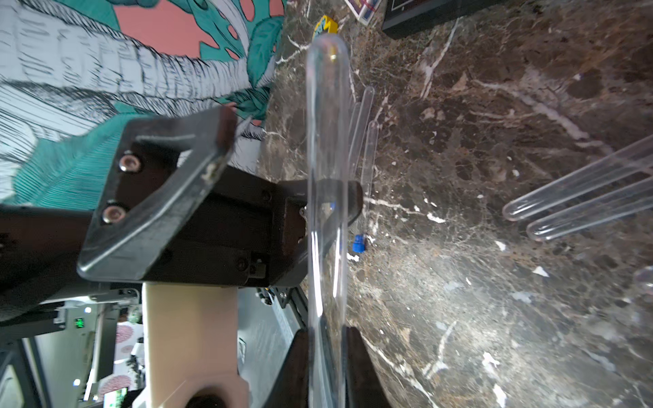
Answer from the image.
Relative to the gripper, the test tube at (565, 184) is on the right.
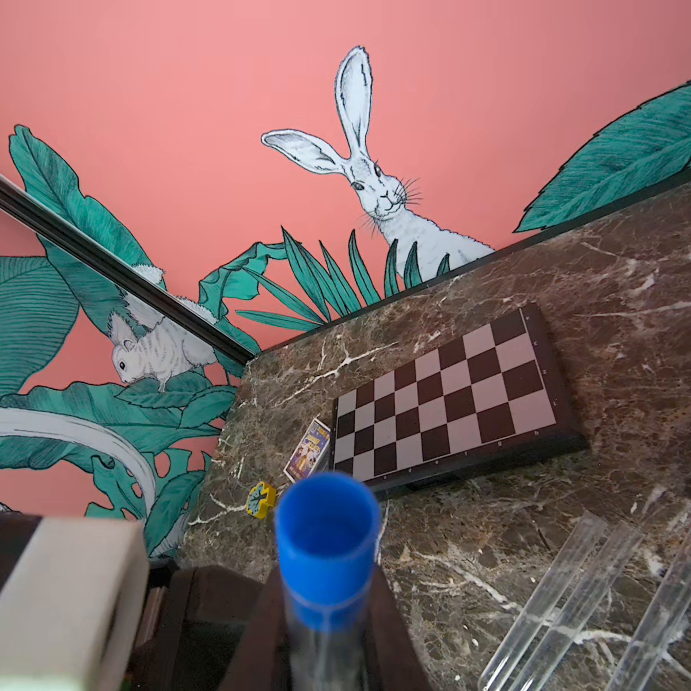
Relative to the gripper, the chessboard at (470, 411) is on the right.
